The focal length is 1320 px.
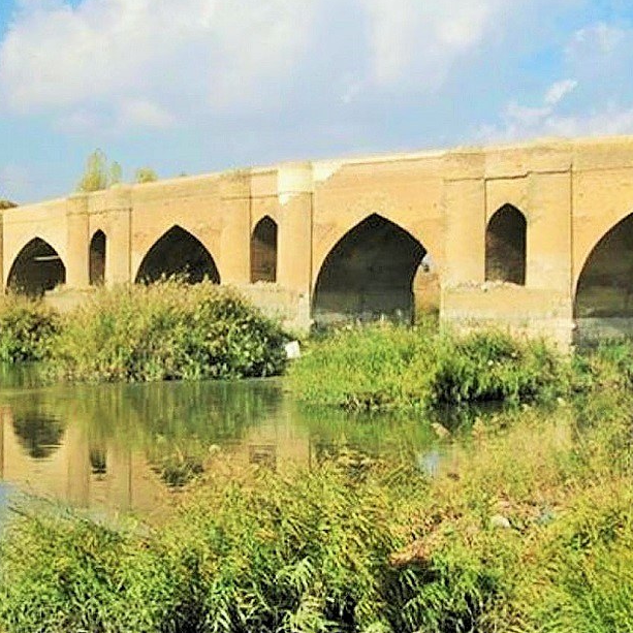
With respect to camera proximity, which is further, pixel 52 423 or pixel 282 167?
pixel 282 167

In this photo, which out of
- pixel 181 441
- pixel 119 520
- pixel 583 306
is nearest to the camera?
pixel 119 520

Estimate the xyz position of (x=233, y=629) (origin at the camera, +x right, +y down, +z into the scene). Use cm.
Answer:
(-41, 157, 665)

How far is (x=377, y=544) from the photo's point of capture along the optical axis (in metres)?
6.79

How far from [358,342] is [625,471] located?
10.4m

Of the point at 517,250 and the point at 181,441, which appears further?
the point at 517,250

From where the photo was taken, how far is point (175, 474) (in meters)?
12.2

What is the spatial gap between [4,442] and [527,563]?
9.65m

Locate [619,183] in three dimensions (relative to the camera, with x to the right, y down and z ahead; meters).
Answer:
(4.78, -2.10, 20.82)

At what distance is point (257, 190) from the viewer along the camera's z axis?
28.6m

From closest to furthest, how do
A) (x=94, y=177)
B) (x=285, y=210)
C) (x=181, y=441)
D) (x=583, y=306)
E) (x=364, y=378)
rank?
(x=181, y=441) → (x=364, y=378) → (x=583, y=306) → (x=285, y=210) → (x=94, y=177)

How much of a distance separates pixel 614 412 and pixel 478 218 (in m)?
9.92

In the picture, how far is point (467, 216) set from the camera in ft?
76.2

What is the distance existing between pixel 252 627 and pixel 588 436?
5.42 m

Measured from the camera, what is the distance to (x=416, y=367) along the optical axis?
60.2ft

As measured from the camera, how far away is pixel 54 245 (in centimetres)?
3793

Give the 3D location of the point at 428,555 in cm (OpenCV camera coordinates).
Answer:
(61, 130, 718)

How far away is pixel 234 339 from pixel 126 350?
90.5 inches

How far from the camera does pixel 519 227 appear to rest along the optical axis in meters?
23.8

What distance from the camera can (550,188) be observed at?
856 inches

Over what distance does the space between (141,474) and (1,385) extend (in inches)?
407

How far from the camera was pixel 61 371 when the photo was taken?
23.0 meters

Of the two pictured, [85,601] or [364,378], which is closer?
[85,601]
